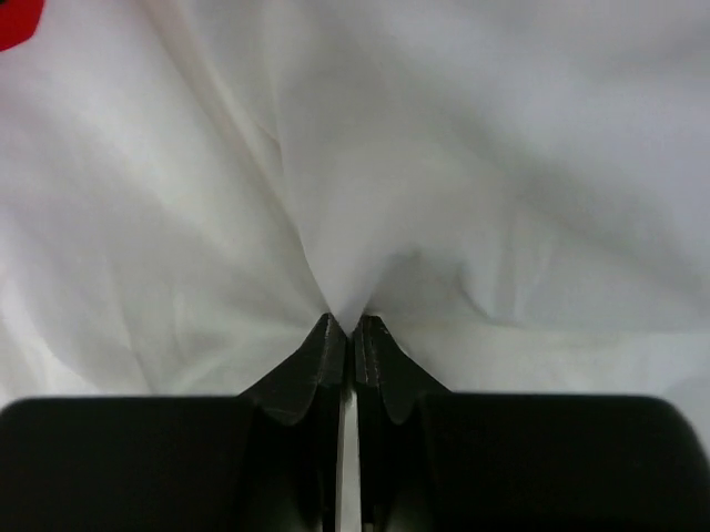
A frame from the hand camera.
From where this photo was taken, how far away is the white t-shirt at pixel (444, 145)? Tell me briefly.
The depth is 13.5 centimetres.
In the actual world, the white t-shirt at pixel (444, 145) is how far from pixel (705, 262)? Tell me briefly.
Around 8.9 centimetres, point to point.
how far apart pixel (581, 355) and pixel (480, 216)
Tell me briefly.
Around 6.0 centimetres.
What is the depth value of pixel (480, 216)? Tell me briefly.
Its depth is about 13.8 centimetres.
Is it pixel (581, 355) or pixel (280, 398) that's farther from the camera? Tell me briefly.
Pixel (581, 355) is more distant.
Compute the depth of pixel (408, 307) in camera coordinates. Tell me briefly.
Maybe 14.8 centimetres.
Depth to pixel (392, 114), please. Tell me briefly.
It's about 13.4 centimetres away.
